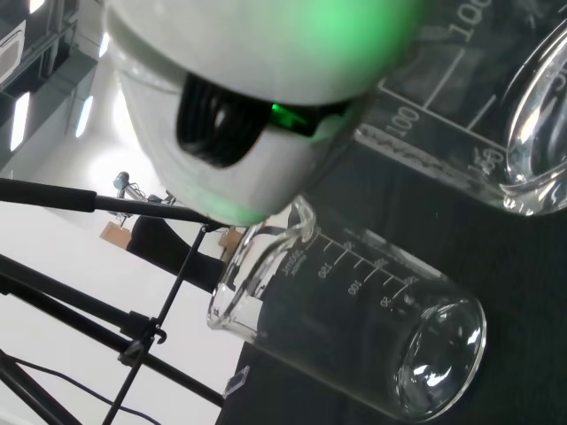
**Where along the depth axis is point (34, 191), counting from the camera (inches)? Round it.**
27 inches

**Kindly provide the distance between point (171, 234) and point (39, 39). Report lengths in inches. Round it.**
191 inches

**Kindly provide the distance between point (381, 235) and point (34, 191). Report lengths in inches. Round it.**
19 inches

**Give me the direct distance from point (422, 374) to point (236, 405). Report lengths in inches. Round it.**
10 inches

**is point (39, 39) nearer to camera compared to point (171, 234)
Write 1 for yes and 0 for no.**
0

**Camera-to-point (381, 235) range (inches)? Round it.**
15 inches

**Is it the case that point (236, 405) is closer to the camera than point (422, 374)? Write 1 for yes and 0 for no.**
0

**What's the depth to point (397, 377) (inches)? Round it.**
10 inches

